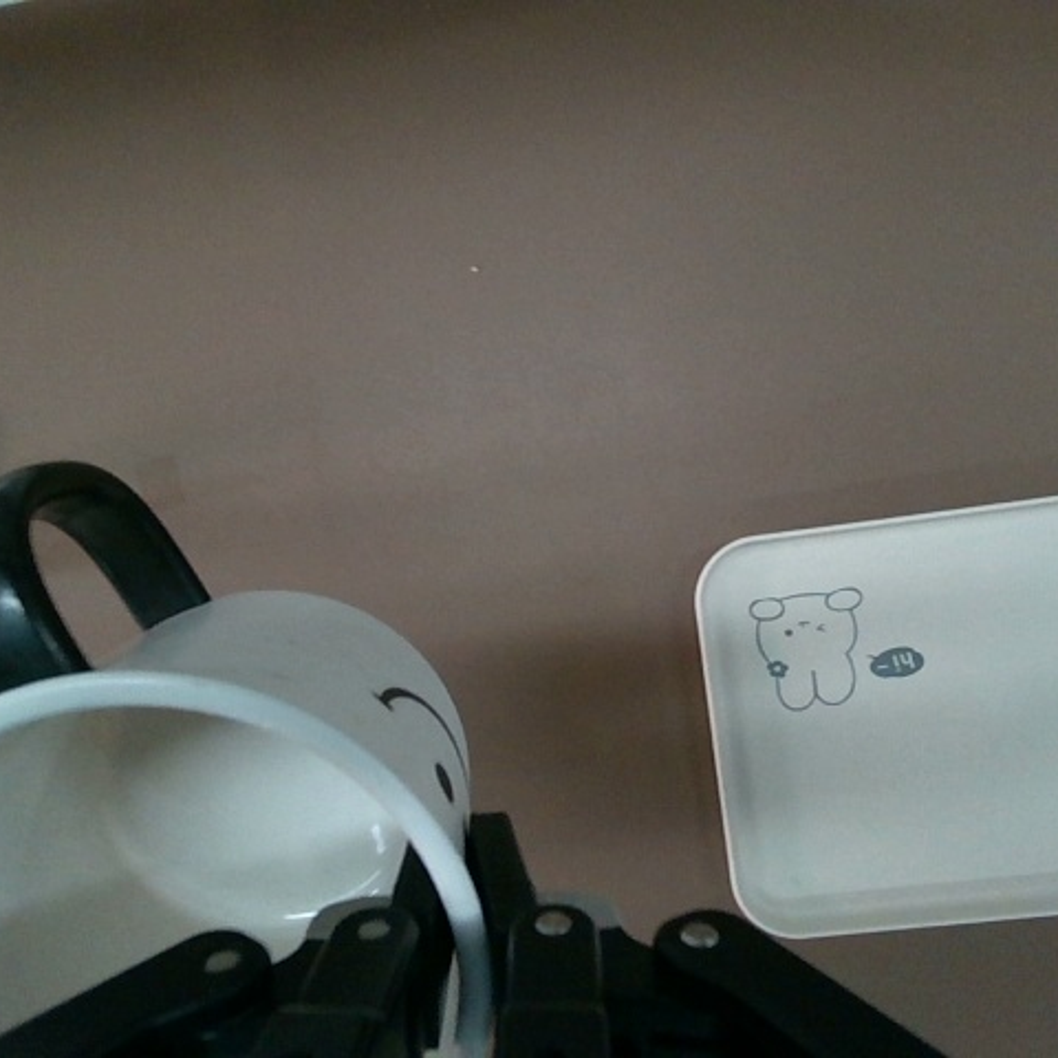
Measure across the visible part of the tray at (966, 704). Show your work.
True size ≈ 21.9 cm
Edge pixels: (957, 512), (995, 918)
Apparent size = √((995 - 957)² + (918 - 512)²) = 408 px
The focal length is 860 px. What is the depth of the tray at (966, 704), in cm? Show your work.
Distance from the camera = focal length · true size / apparent size = 860 · 21.9 / 408 = 46.2 cm
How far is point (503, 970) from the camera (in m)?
0.111
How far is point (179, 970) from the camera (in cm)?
10.6
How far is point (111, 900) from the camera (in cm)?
18.5
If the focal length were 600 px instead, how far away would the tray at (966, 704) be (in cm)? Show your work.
Distance from the camera = focal length · true size / apparent size = 600 · 21.9 / 408 = 32.2 cm
